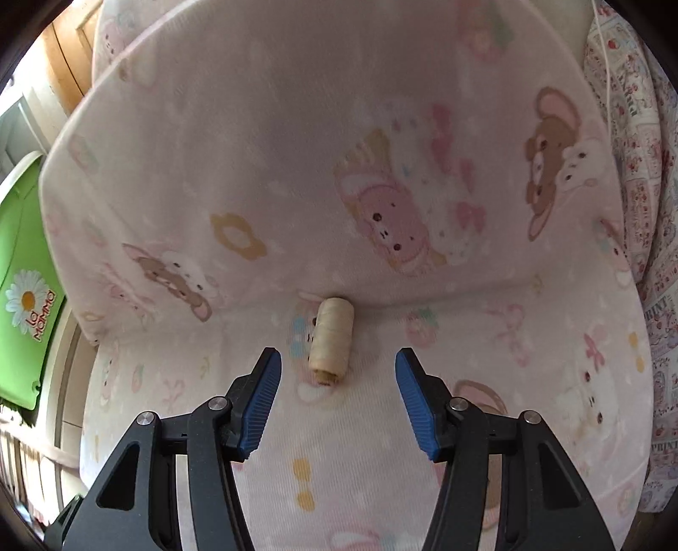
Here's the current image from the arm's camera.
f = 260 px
1. Which is closer: the point at (144, 324), the point at (326, 366)?
(A) the point at (144, 324)
(B) the point at (326, 366)
B
2. How far from the camera would you say the point at (190, 301) is?
(A) 19.2 cm
(B) 6.0 cm
(C) 10.7 cm
A
3. For this image, determine the depth of the point at (195, 243).
(A) 18.8 cm
(B) 13.3 cm
B
4. ok so the point at (221, 345) and the point at (281, 240), which one is further away from the camera in this shot
(A) the point at (281, 240)
(B) the point at (221, 345)
B
